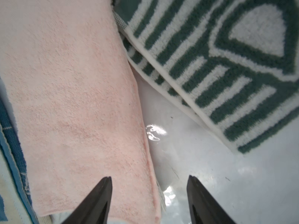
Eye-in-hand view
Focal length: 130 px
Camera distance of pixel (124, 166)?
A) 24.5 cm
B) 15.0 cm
B
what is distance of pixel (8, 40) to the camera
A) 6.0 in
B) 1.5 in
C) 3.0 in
A
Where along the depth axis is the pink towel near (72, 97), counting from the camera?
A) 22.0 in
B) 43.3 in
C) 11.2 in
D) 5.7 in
D
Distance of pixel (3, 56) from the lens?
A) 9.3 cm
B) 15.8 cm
B
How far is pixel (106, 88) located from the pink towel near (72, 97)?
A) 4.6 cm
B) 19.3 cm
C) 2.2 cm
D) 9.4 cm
A
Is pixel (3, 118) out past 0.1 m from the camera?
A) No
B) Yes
B
